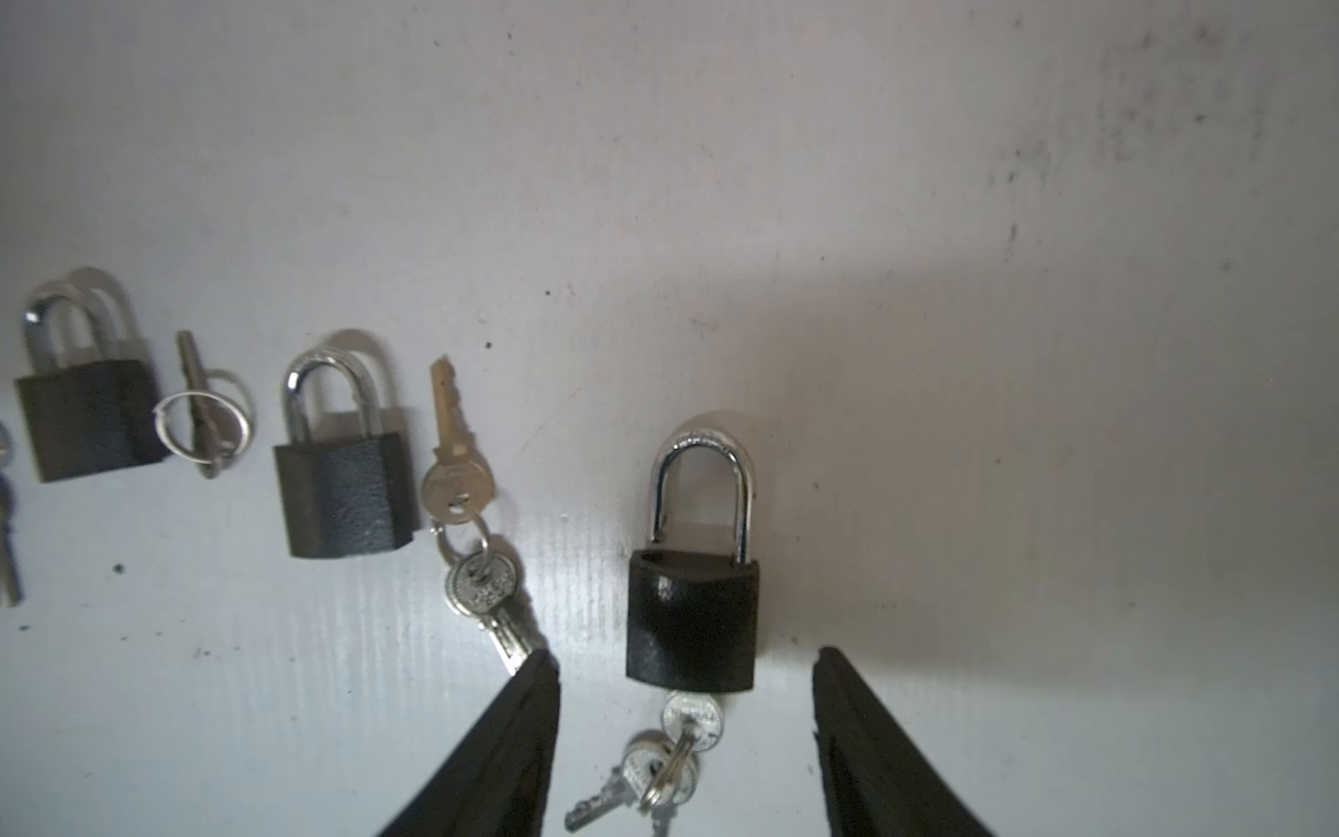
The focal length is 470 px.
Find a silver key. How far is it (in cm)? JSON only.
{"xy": [481, 579], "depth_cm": 12.6}
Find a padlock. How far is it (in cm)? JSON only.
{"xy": [690, 591], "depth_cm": 11.0}
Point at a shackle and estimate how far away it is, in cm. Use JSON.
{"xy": [704, 437], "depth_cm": 11.7}
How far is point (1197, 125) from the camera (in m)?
0.101
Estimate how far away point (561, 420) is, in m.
0.122
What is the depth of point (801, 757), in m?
0.124
